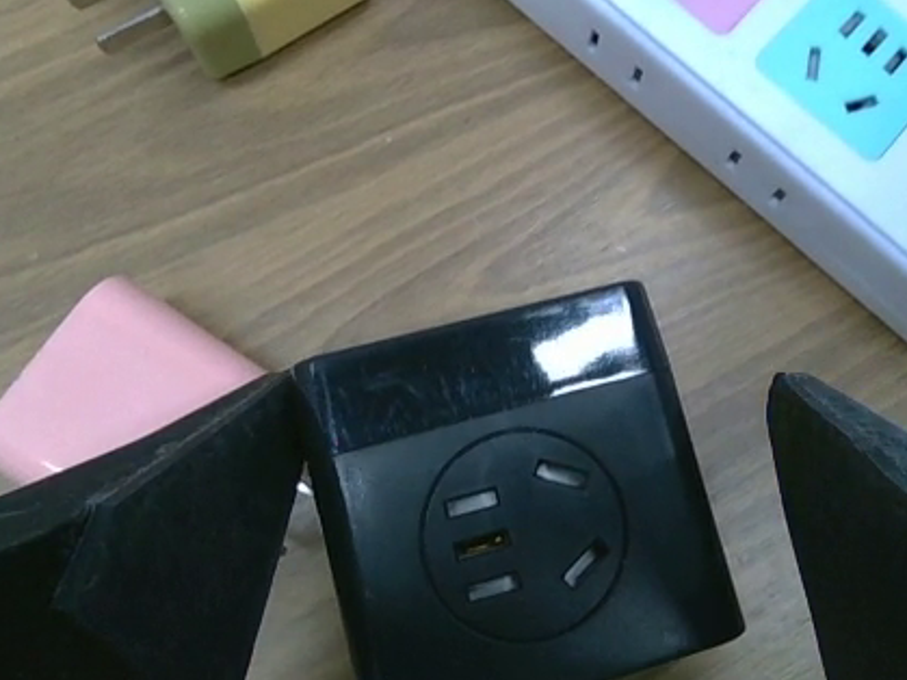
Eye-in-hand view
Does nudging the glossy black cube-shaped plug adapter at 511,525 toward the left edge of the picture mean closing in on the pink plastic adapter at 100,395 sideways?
yes

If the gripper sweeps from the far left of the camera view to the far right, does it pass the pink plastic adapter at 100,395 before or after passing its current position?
before

